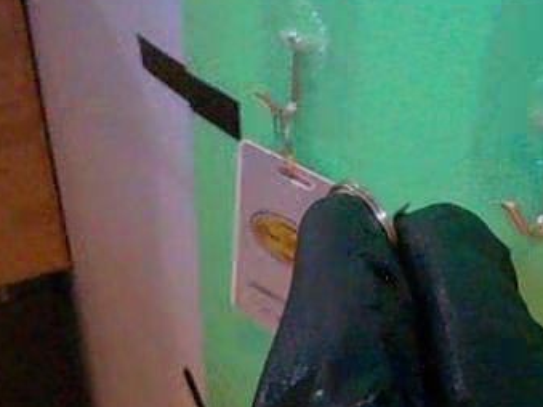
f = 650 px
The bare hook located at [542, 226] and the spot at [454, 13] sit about 2 inches from each other.
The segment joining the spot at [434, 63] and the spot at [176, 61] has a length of 7 inches.
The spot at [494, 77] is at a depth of 6 inches.
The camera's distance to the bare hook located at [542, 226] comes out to 6 inches.
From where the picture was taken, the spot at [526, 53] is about 6 inches away.
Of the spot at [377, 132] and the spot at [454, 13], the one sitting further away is the spot at [377, 132].
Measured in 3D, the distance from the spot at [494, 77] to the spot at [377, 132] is 2 inches.
